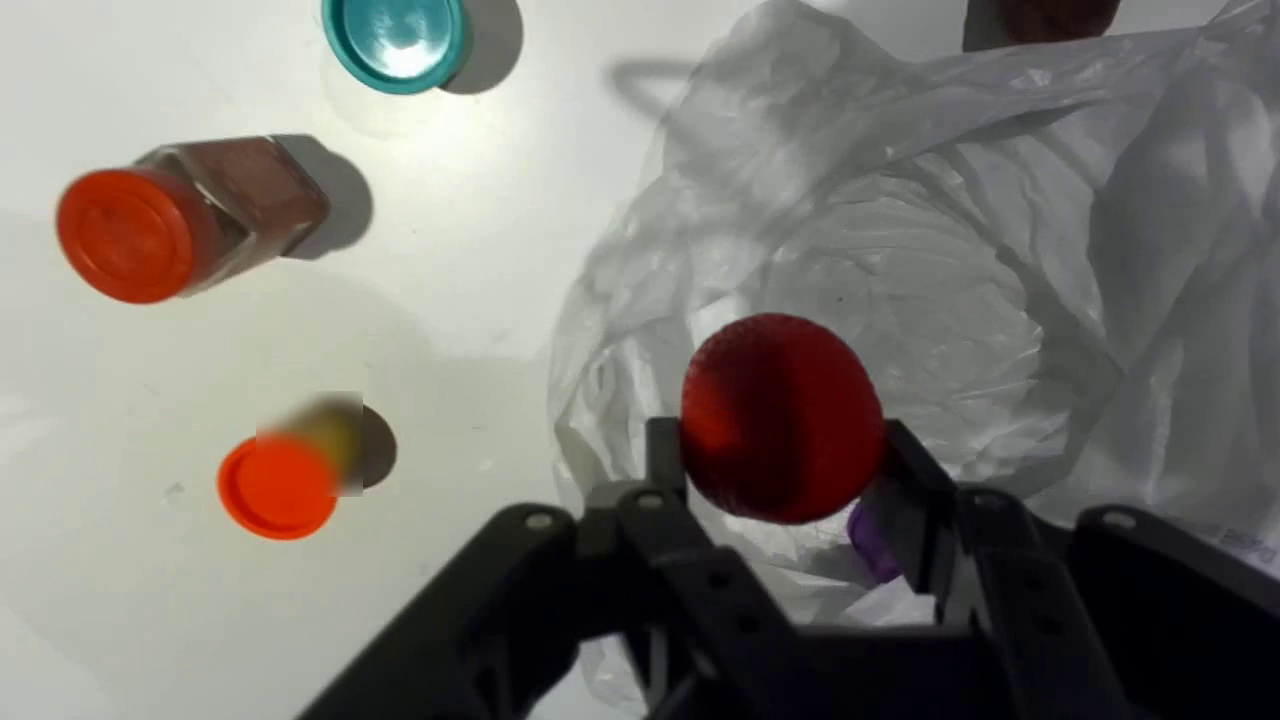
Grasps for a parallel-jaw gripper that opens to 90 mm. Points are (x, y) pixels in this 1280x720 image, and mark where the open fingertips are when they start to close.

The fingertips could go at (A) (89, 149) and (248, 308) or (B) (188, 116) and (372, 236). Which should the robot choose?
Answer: A

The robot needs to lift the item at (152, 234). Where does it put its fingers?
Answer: [[131, 119], [222, 309]]

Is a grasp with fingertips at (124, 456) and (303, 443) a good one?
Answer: No

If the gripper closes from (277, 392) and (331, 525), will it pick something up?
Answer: Yes

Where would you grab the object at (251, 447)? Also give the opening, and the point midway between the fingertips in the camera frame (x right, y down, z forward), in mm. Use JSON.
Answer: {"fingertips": [[236, 413], [364, 506]], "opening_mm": 73, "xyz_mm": [-163, 46, 351]}

